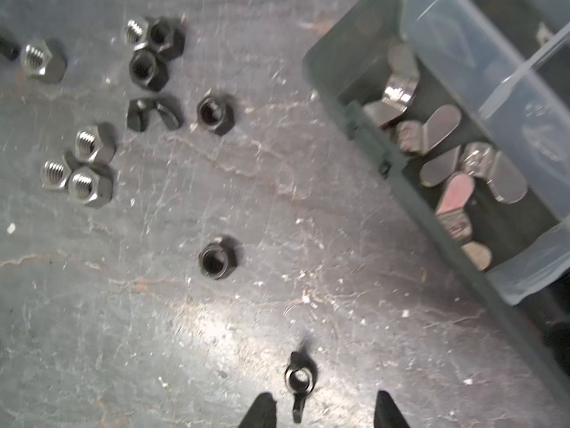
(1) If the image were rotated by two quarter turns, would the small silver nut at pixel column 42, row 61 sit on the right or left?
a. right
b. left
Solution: a. right
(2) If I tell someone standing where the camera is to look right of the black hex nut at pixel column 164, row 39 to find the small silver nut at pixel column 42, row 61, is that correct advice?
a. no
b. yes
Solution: a. no
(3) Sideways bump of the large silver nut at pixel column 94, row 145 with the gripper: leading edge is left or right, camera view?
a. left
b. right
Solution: a. left
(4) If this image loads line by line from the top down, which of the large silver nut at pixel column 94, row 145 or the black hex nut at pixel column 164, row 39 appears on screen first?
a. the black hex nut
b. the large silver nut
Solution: a. the black hex nut
